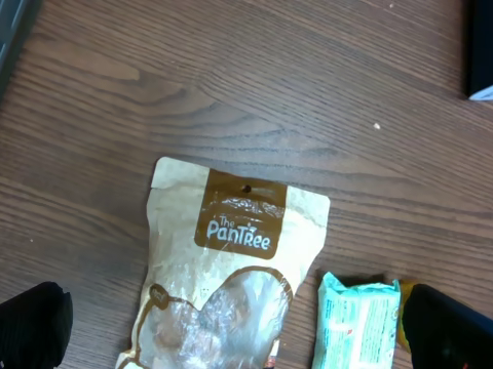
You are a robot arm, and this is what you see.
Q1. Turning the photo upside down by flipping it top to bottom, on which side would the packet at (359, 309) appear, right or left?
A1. Right.

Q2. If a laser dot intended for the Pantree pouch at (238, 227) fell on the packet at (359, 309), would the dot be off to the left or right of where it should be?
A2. Right.

